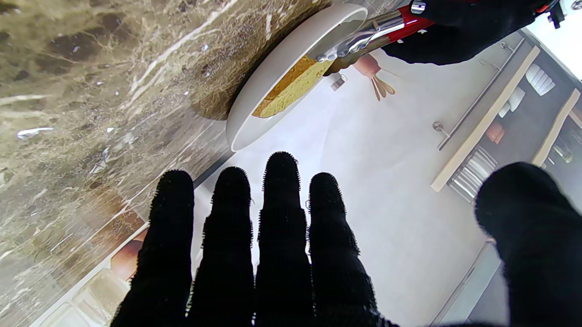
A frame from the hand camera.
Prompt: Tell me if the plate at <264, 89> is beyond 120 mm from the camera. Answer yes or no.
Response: Yes.

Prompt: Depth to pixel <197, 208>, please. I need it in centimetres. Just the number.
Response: 60.3

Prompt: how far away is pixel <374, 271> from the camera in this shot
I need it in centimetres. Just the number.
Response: 64.5

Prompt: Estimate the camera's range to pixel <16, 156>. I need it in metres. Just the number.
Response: 0.131

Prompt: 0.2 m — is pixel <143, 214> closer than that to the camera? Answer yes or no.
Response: No.

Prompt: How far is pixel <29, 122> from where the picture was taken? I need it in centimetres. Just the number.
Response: 12.2

